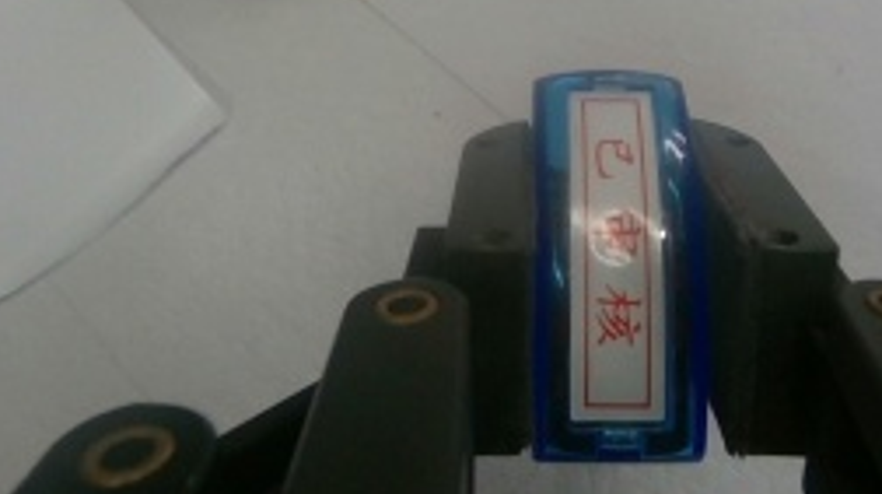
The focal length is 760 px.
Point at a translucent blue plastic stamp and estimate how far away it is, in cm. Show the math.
Pixel: (617, 257)
Edges: (619, 460), (622, 75)
Apparent size = √((622 - 619)² + (460 - 75)²) = 385 px
Physical size ≈ 4.6 cm
Depth = focal length · physical size / apparent size = 760 · 4.6 / 385 = 9.1 cm
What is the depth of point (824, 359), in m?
0.07
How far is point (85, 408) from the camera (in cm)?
14.9
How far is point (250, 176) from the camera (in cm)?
16.7
